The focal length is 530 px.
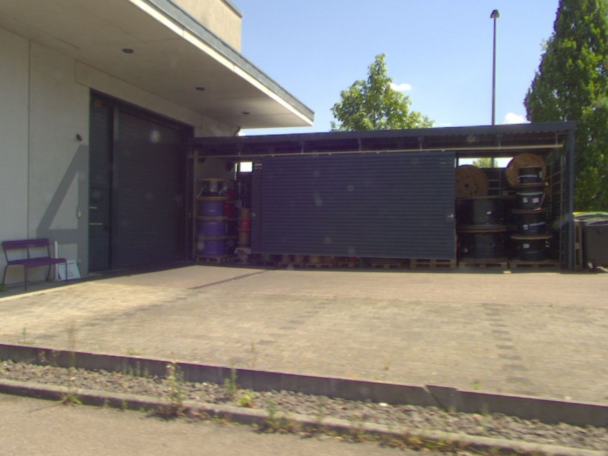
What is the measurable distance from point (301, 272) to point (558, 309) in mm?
7109

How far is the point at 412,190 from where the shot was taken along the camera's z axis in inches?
561

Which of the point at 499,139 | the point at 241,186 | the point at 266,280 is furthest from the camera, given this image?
the point at 241,186

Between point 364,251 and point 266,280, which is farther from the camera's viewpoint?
point 364,251

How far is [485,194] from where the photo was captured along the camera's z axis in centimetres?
1667

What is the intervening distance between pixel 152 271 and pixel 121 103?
423 cm

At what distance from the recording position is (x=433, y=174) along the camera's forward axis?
557 inches

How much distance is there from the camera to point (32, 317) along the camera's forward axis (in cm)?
700

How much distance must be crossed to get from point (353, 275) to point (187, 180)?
6.27m

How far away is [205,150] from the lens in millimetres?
16872

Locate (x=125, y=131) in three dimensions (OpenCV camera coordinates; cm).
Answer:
(-476, -247, 1378)

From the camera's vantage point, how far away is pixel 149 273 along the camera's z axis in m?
12.8

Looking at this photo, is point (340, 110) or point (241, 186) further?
point (340, 110)

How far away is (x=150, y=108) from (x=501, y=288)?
983 cm

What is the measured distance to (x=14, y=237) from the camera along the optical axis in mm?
9811

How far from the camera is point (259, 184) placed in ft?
51.3

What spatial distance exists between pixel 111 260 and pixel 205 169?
530 cm

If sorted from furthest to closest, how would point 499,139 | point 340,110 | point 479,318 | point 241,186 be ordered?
point 340,110 → point 241,186 → point 499,139 → point 479,318

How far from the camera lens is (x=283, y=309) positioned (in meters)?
8.11

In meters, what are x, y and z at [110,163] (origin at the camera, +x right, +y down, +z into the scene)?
(-4.92, -1.57, 13.16)

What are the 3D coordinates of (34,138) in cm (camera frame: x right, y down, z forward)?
(-537, -171, 1021)

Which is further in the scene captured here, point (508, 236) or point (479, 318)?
point (508, 236)

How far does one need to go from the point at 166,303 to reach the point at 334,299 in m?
2.78
